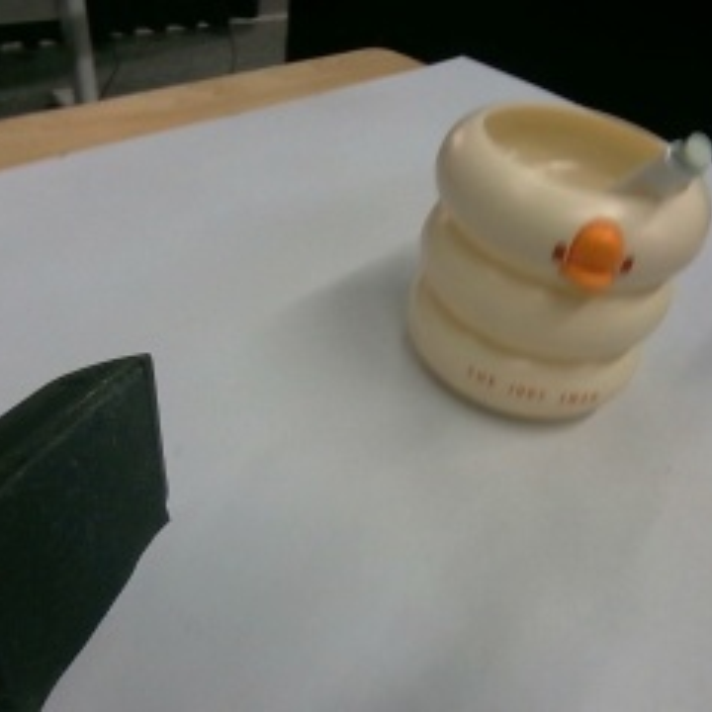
Query: Let's figure out how wide the orange beak-like knob at x=594, y=253 is.
A: 0.9 in B: 1.3 in
Result: A
Query: Guess how far the orange beak-like knob at x=594, y=253 is from the lens.
A: 3.1 in B: 1.9 in C: 8.0 in D: 5.0 in
Result: C
